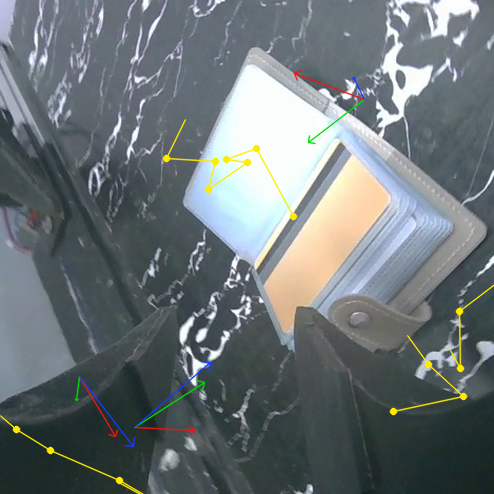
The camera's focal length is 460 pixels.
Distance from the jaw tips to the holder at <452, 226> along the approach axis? roughly 48 mm
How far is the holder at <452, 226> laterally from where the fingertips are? 97 mm to the right
